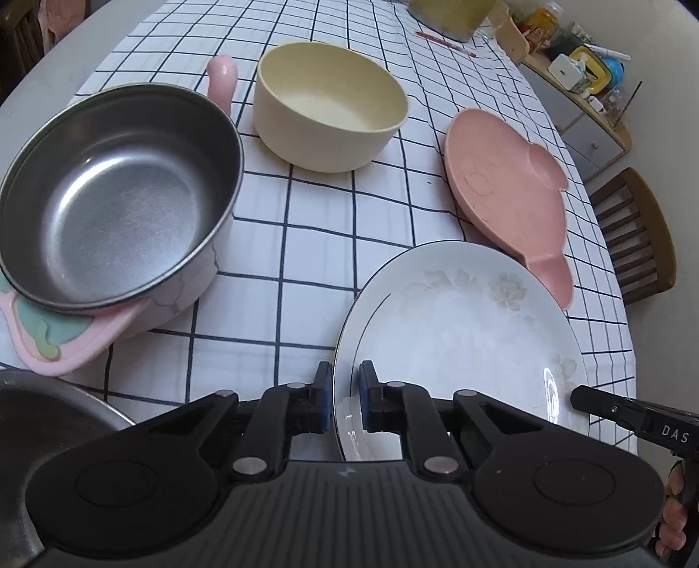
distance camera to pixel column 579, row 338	27 centimetres
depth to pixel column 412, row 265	18 centimetres
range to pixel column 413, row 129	29 centimetres
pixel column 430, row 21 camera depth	43 centimetres
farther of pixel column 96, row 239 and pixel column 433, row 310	pixel column 433, row 310
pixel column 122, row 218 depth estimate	14 centimetres
